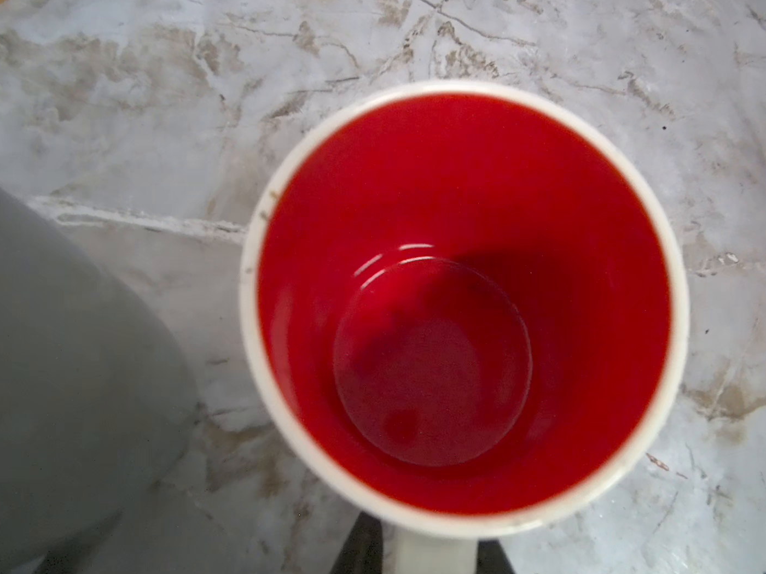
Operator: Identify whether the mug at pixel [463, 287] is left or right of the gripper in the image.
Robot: Right, that's it.
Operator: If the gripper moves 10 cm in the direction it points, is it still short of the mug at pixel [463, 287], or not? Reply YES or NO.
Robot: NO
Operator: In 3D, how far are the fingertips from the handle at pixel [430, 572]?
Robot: Around 2.9 cm to the handle at pixel [430, 572].
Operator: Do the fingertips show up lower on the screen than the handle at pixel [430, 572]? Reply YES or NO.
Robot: NO.
